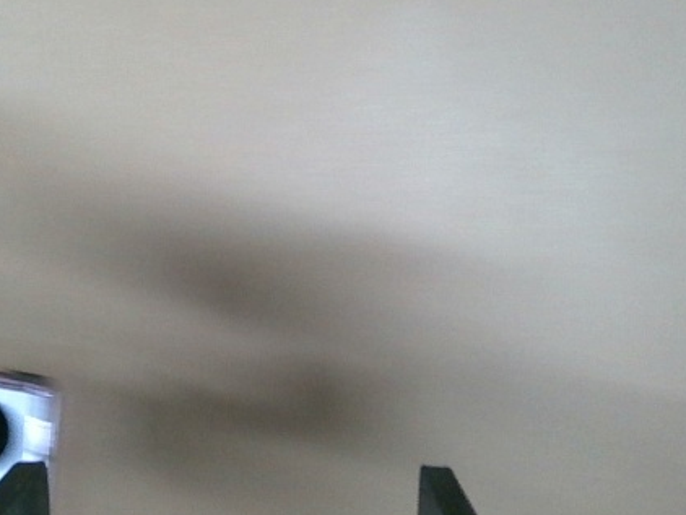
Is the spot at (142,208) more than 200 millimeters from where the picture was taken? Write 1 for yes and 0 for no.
1
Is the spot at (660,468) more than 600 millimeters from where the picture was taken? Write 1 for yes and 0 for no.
0
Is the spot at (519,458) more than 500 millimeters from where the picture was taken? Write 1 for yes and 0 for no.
0
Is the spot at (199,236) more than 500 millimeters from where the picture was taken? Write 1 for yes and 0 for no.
0
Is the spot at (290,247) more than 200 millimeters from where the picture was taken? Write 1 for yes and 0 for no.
1
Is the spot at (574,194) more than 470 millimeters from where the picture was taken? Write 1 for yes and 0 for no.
0
